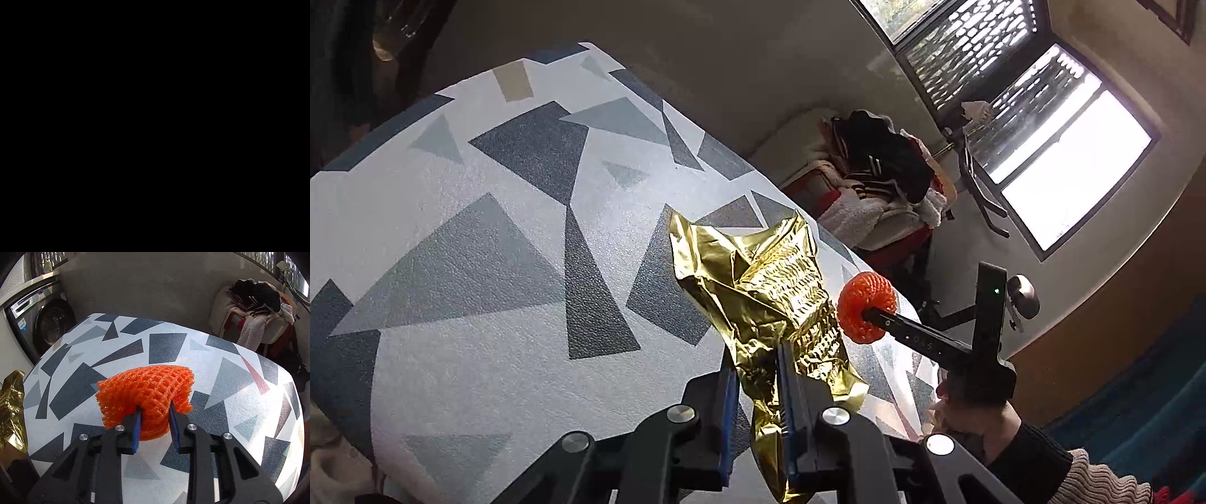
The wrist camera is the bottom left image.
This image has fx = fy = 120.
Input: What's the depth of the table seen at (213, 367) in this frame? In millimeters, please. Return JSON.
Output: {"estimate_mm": 244}
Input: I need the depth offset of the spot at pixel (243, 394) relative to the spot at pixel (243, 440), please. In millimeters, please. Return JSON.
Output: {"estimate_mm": 57}
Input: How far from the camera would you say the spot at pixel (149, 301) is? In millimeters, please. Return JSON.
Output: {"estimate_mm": 893}
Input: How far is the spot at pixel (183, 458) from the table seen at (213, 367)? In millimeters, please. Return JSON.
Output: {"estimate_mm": 194}
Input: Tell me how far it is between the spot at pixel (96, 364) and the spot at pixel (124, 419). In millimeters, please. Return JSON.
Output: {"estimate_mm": 224}
